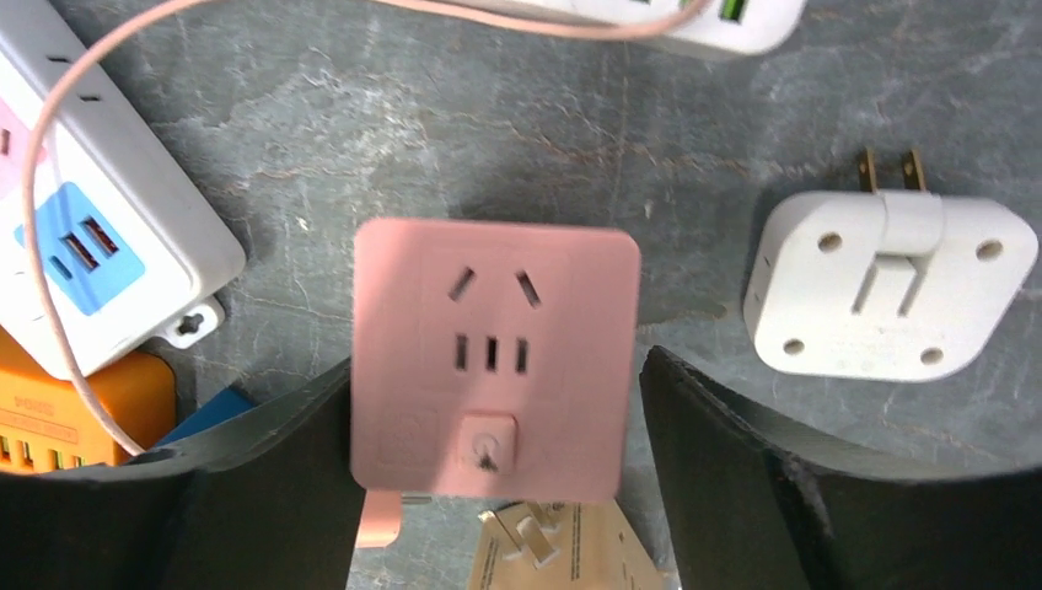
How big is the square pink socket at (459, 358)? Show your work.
Real size ~ 5.7 cm
Endpoints: (353, 353), (631, 367)
Size in the image = sqrt((631 - 353)**2 + (367 - 353)**2) = 278 px
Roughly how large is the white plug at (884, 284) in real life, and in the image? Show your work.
Real size ~ 7.3 cm
Endpoints: (769, 216), (984, 344)
Size in the image = sqrt((984 - 769)**2 + (344 - 216)**2) = 250 px
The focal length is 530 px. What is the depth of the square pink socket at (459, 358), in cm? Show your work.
Distance from the camera = focal length * real size / size in the image = 530 * 5.7 / 278 = 10.9 cm
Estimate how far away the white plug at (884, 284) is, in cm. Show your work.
Distance from the camera = focal length * real size / size in the image = 530 * 7.3 / 250 = 15.5 cm
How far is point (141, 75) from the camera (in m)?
0.175
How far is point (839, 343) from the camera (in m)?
0.158
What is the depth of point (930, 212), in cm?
13.8
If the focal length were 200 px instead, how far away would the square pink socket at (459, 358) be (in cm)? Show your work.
Distance from the camera = focal length * real size / size in the image = 200 * 5.7 / 278 = 4.1 cm
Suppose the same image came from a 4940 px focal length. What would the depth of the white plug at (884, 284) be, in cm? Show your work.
Distance from the camera = focal length * real size / size in the image = 4940 * 7.3 / 250 = 144.2 cm
